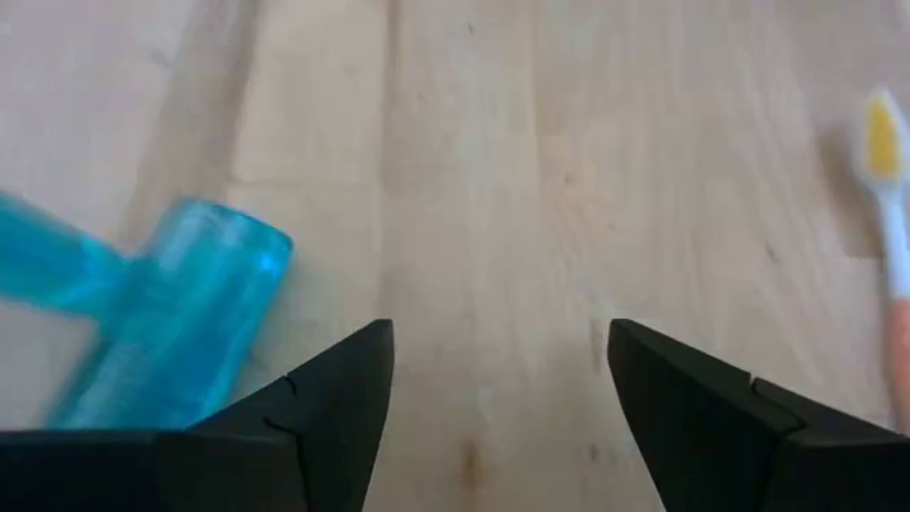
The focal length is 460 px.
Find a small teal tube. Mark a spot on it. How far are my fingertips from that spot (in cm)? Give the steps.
Where the fingertips would meet: at (500, 336), depth ~ 10.9 cm
Small teal tube: at (157, 377), depth ~ 10.0 cm
Ahead = object depth - fingertip depth = 10.0 - 10.9 = -0.9 cm
Right of the fingertips ~ -7.6 cm
Down from the fingertips ~ 0.8 cm
Distance = sqrt(ahead**2 + right**2 + down**2) = sqrt((-0.9)**2 + (-7.6)**2 + 0.8**2) = 7.7 cm
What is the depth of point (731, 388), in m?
0.069
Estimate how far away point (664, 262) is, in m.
0.132
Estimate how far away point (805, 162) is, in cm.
14.5
